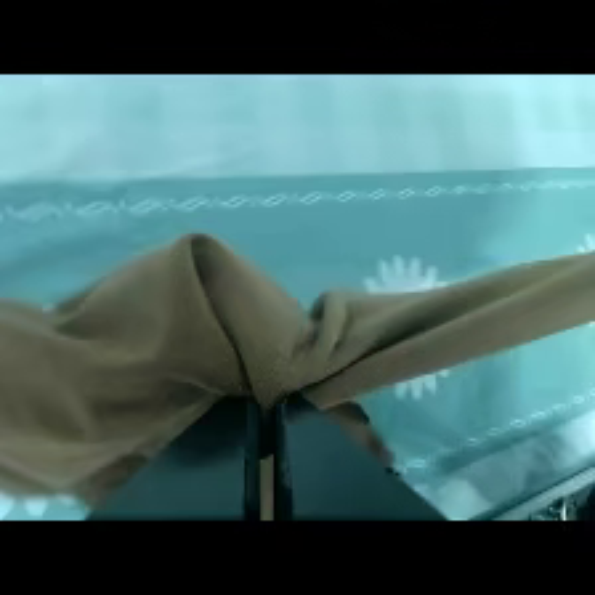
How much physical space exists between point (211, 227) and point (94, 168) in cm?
8.5

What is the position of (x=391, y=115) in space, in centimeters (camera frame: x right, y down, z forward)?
(9.7, -16.4, 54.3)

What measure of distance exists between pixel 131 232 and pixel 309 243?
0.14 m

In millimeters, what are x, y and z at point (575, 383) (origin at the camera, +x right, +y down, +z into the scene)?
(302, 77, 648)

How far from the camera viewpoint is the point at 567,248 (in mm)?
660

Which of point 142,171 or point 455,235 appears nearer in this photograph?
point 142,171

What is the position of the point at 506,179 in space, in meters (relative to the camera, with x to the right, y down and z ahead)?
(0.221, -0.124, 0.616)

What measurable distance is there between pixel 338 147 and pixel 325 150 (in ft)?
0.05

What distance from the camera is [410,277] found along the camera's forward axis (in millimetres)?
533

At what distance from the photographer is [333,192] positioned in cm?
49.9

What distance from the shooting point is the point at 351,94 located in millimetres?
522

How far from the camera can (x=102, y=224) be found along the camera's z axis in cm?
39.5

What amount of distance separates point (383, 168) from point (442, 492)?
27.4 centimetres

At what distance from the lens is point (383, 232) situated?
0.52 meters

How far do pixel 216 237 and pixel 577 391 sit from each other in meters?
0.43

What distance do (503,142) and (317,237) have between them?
0.841ft

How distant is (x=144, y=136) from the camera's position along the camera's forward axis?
420 millimetres

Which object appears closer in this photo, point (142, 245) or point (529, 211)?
point (142, 245)

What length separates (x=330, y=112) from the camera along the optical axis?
50.8cm

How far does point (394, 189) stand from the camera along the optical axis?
534mm

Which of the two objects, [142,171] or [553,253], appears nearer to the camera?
[142,171]
